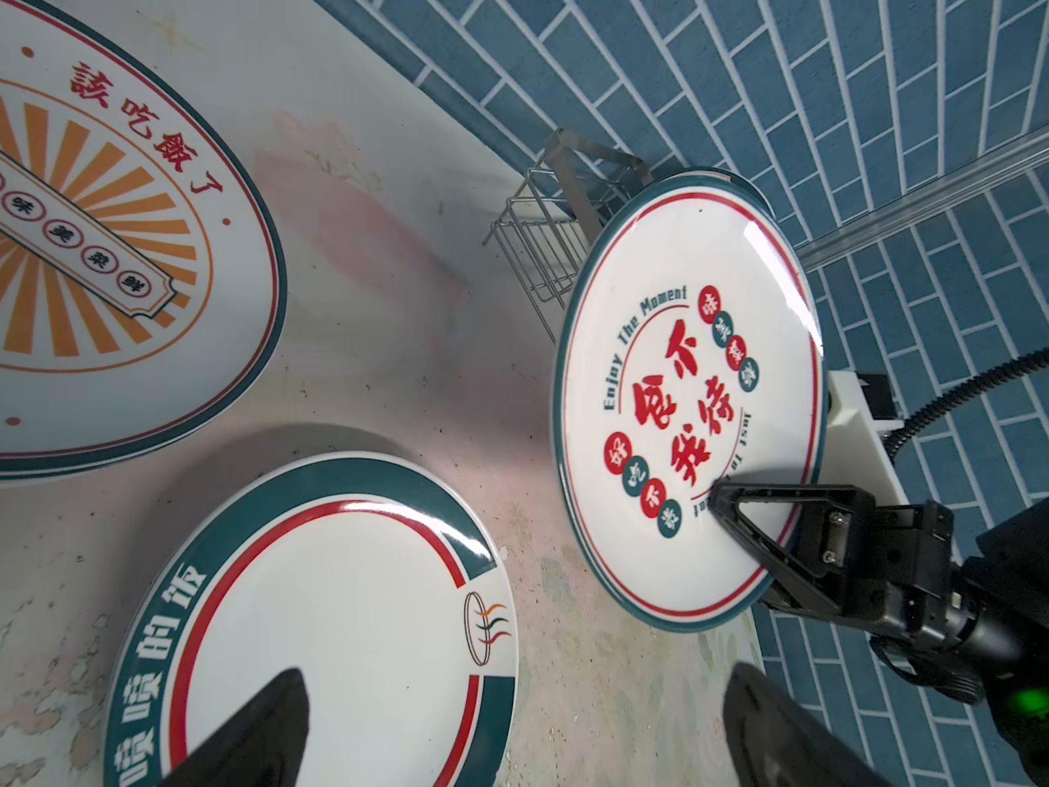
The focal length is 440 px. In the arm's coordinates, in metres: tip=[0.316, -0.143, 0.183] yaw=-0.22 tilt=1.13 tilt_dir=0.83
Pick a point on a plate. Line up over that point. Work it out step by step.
Plate: pixel (340, 575)
Going straight down, the gripper lands at: (235, 670)
Error right in the image ≈ 0.041 m
Error up in the image ≈ 0.042 m
Image right, in the arm's axes = (cos(yaw), sin(yaw)) = (cos(-0.22), sin(-0.22)) = (0.976, -0.218)
Image up, in the arm's axes = (-sin(yaw), cos(yaw)) = (0.218, 0.976)
Move = error right · image right + error up · image up = 0.041 · (0.976, -0.218) + 0.042 · (0.218, 0.976) = (0.049, 0.032) m
New position = tip + move = (0.316, -0.143) + (0.049, 0.032) = (0.365, -0.111) m
Length of the move = √(0.049² + 0.032²) = 0.059 m
Already lined up (within 0.02 m)? 0.059 ≥ 0.02, so no
